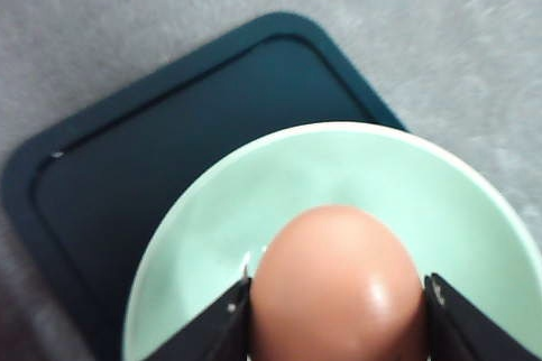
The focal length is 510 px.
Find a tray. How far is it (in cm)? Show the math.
Position in the image: (173, 149)
Edge pixels: (46, 278), (328, 37)
Size in the image = sqrt((328 - 46)**2 + (278 - 37)**2) = 371 px
Physical size ~ 16.8 cm
Depth = focal length * physical size / size in the image = 510 * 16.8 / 371 = 23.1 cm
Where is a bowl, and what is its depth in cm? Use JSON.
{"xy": [464, 216], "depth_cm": 19.4}
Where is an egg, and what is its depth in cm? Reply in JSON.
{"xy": [339, 320], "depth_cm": 10.3}
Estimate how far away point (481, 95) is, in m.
0.274
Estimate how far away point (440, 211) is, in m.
0.200
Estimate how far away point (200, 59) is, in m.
0.247
